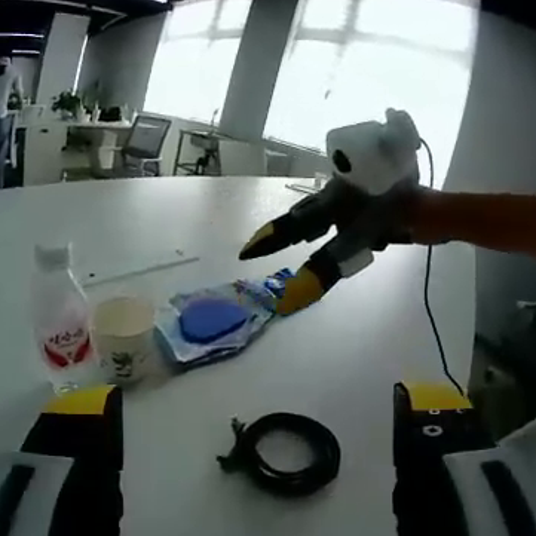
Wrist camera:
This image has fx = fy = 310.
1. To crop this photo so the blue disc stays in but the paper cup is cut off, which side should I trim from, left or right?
left
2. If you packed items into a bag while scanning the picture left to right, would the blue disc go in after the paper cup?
yes
